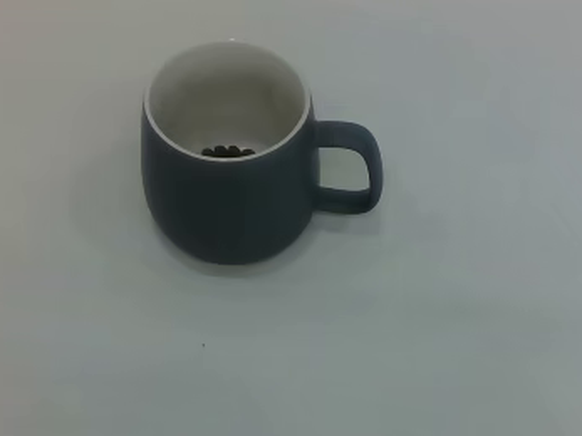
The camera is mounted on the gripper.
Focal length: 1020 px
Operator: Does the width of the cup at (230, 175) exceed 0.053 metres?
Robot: yes
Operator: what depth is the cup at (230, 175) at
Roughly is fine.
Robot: 20 inches
